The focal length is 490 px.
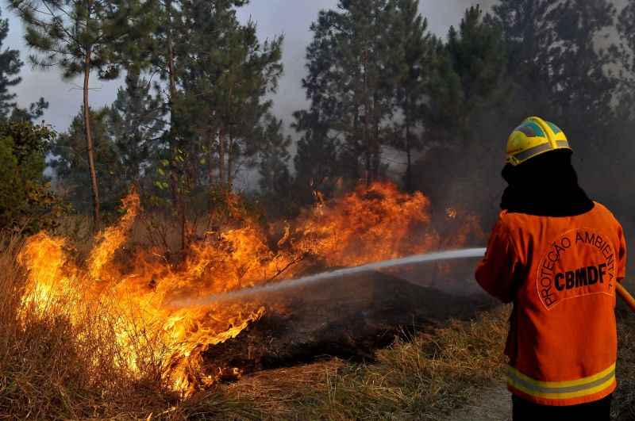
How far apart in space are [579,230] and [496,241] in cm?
34

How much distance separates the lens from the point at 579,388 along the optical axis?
2.07m

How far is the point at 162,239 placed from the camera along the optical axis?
10.4 metres

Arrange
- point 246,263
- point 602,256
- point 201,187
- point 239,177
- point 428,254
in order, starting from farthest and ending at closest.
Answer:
point 239,177 > point 201,187 > point 428,254 > point 246,263 > point 602,256

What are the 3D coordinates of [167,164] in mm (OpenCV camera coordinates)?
(-2593, -794, 8414)

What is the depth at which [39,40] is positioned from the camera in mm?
10203

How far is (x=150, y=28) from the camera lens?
443 inches

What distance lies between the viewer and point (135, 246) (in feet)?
32.5

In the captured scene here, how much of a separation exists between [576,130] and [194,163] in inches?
726

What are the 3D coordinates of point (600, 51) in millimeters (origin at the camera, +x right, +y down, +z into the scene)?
(16343, -9215, 28188)

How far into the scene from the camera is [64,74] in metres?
10.9

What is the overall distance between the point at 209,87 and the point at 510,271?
17.1 m

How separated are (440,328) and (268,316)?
89.8 inches

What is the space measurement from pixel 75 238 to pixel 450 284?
8.07 m

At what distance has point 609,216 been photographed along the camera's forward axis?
2.15 meters

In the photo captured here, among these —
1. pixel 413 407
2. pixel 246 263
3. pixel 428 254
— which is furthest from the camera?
pixel 428 254

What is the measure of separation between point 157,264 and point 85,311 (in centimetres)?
487

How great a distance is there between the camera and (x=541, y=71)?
1064 inches

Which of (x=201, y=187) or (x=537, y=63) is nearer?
(x=201, y=187)

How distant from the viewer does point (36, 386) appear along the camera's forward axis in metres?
3.58

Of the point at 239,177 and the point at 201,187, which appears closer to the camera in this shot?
the point at 201,187

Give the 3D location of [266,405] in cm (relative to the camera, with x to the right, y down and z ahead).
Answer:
(-43, 163, 408)

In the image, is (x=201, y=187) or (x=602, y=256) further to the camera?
(x=201, y=187)
